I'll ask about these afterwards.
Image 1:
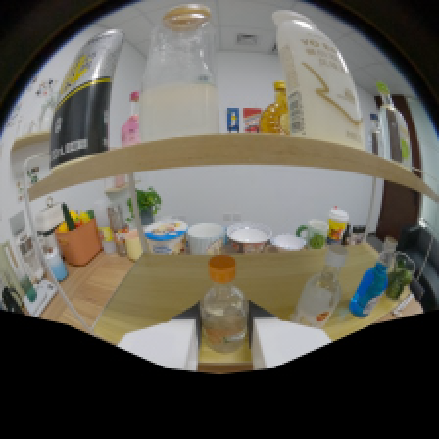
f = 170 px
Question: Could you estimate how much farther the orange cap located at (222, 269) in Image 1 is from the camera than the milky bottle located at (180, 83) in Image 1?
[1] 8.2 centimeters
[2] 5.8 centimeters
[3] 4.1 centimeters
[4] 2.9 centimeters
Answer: [3] 4.1 centimeters

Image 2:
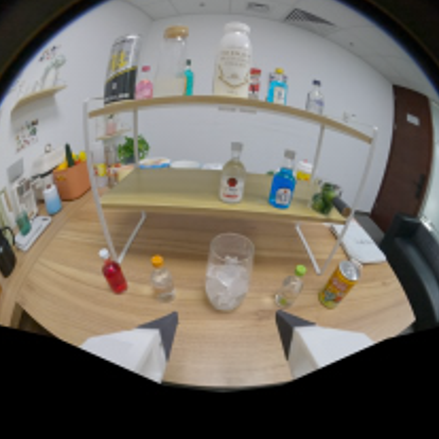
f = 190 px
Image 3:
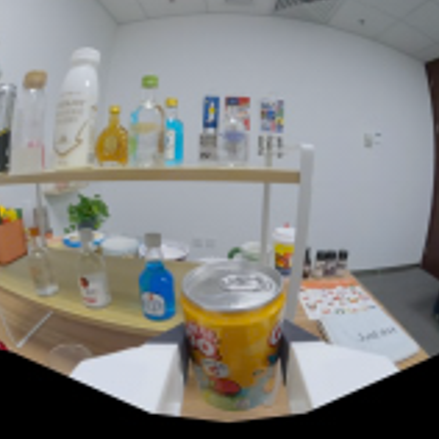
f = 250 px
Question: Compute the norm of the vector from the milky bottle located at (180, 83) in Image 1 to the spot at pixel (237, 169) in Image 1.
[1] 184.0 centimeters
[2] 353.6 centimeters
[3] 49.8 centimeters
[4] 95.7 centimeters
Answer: [1] 184.0 centimeters

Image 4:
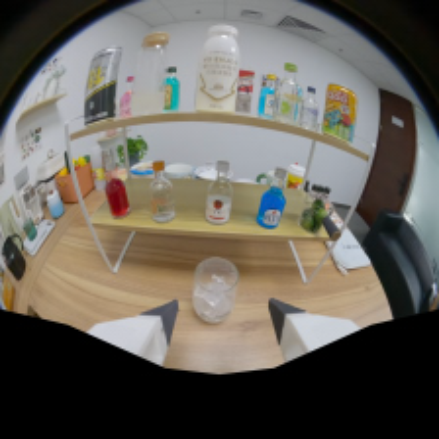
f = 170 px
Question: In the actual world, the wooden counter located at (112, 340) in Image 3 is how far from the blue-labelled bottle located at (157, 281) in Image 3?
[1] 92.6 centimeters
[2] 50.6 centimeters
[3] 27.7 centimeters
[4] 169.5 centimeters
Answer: [3] 27.7 centimeters

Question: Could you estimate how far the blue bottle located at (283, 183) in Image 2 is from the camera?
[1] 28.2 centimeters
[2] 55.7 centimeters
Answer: [1] 28.2 centimeters

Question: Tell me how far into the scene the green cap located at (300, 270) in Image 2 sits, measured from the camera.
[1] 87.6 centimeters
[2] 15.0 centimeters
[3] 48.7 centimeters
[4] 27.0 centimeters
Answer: [4] 27.0 centimeters

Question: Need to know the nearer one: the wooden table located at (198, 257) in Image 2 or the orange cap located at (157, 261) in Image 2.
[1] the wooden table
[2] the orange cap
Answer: [2] the orange cap

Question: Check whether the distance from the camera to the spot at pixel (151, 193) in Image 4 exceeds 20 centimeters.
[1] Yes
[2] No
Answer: [1] Yes

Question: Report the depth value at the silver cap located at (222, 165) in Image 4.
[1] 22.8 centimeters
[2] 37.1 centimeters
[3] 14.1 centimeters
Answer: [1] 22.8 centimeters

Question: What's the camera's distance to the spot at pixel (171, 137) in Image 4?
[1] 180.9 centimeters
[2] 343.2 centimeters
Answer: [1] 180.9 centimeters

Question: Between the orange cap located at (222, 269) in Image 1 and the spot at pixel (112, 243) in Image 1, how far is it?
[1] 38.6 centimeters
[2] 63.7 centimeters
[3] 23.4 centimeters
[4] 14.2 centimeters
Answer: [2] 63.7 centimeters

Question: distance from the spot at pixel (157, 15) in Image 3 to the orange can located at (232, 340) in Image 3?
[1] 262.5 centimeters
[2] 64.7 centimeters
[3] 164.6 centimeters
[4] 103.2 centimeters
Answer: [1] 262.5 centimeters

